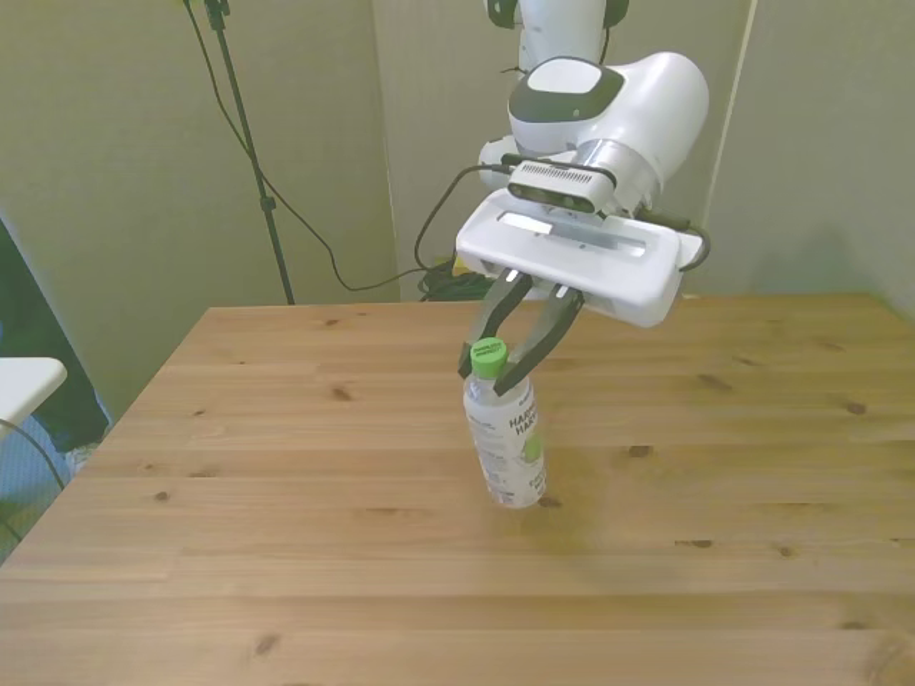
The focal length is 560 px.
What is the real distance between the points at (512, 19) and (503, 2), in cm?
3.1
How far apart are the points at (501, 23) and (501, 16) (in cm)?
1.7
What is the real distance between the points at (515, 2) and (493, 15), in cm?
3.8
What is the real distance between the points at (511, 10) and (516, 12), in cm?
1.0
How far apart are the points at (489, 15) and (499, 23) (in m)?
0.02
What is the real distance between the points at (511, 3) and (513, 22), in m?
0.04
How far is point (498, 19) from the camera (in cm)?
81.7
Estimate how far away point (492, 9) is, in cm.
80.5
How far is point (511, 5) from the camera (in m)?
0.79
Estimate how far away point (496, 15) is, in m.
0.81
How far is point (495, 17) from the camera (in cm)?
81.7
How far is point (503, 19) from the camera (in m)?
0.81
